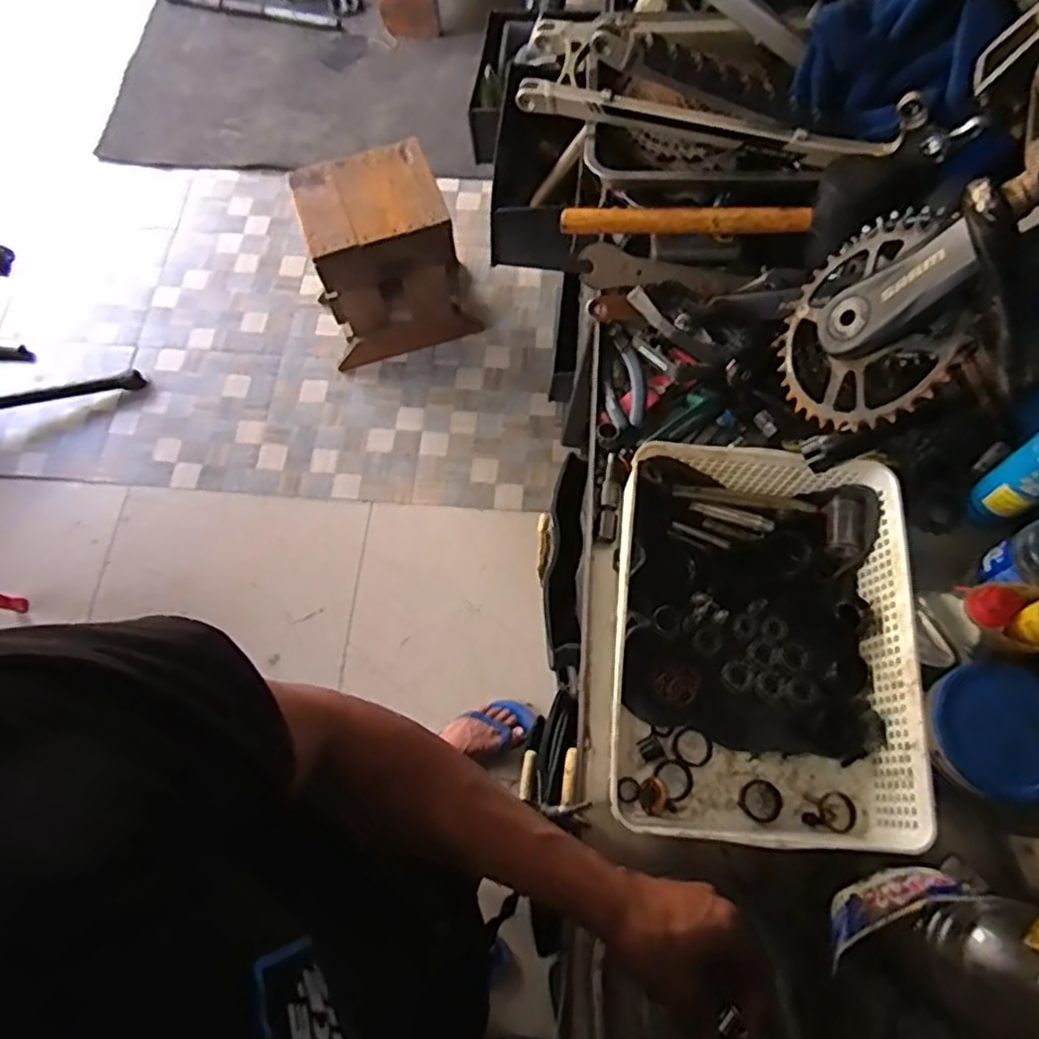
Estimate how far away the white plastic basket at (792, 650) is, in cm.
60.3
